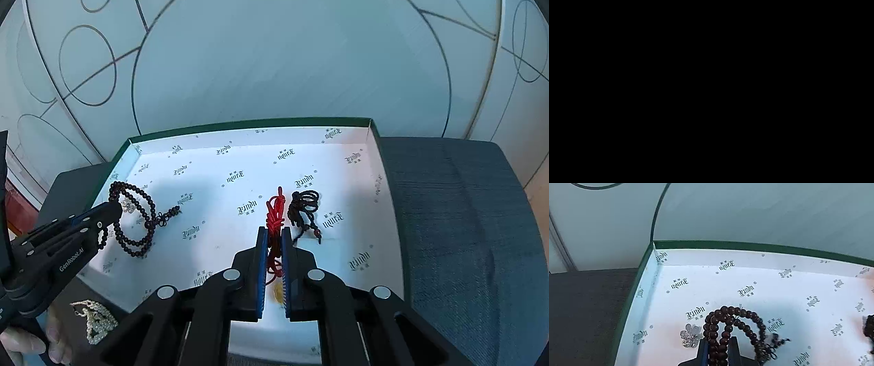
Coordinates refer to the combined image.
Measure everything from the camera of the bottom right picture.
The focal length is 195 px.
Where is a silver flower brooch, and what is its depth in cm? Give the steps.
Pixel: (691, 335)
Edge pixels: (684, 347), (696, 325)
Span in pixels = sqrt((696 - 684)**2 + (347 - 325)**2) = 25 px
True span ~ 2.3 cm
Distance = focal length * true span / span in pixels = 195 * 2.3 / 25 = 17.9 cm
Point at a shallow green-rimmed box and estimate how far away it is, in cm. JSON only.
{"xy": [748, 247], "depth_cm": 21.0}
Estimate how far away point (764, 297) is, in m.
0.20
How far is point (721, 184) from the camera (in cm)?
18.9
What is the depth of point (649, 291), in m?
0.20
